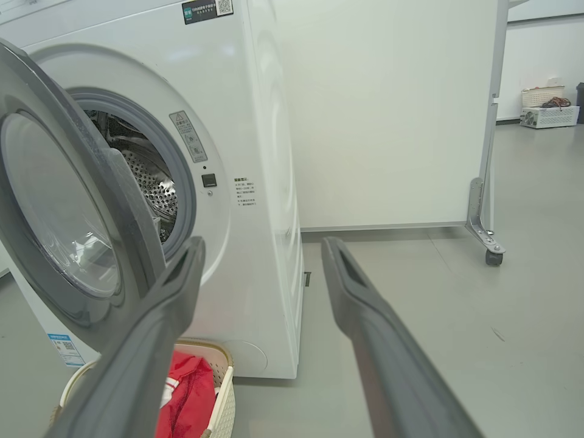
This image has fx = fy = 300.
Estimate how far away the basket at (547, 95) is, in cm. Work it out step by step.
Physical size ≈ 36.1 cm
Opposite edges: (522, 98), (563, 94)
Size in pixels = √((563 − 522)² + (98 − 94)²) = 41 px
Depth = focal length × physical size ÷ size in pixels = 300 × 36.1 ÷ 41 = 264.1 cm
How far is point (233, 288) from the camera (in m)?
0.571
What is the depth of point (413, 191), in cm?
105.7
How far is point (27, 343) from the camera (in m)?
1.009
